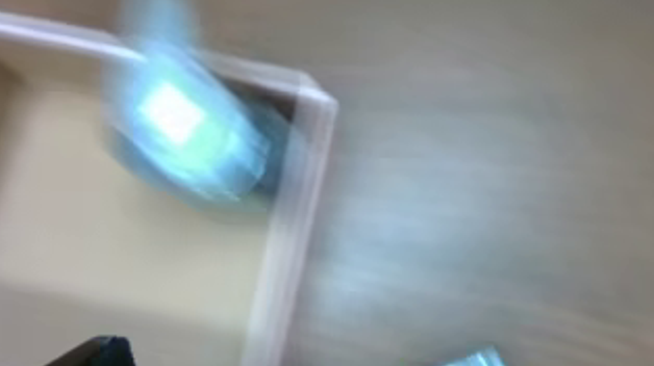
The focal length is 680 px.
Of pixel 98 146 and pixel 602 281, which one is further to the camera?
pixel 98 146

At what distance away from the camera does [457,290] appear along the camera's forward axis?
1.248ft

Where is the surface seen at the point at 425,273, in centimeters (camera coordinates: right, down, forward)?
(5.7, 5.1, 38.3)

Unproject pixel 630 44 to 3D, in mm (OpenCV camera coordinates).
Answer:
(190, -86, 400)

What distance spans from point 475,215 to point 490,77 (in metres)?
0.085

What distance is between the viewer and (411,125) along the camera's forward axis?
39.9 cm

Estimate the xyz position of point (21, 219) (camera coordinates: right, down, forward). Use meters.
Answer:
(-0.169, 0.020, 0.399)

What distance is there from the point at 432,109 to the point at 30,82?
23.1cm

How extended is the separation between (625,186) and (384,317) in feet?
0.528

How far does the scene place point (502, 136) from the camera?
39.5 centimetres

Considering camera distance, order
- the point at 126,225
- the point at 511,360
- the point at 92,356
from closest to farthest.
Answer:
the point at 92,356, the point at 511,360, the point at 126,225

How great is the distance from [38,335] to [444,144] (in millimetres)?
247

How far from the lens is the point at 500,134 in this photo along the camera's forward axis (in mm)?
395

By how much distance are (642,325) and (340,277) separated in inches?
6.78

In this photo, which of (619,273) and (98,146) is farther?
(98,146)

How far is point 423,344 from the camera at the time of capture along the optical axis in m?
0.377

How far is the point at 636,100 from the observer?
394 mm

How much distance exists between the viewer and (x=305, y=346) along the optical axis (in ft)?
1.247

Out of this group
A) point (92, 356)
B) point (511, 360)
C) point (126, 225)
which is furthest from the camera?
point (126, 225)

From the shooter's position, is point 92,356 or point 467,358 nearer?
point 92,356

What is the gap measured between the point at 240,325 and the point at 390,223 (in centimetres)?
10.0

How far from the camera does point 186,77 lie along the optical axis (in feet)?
0.768

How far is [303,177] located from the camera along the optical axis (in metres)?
0.294
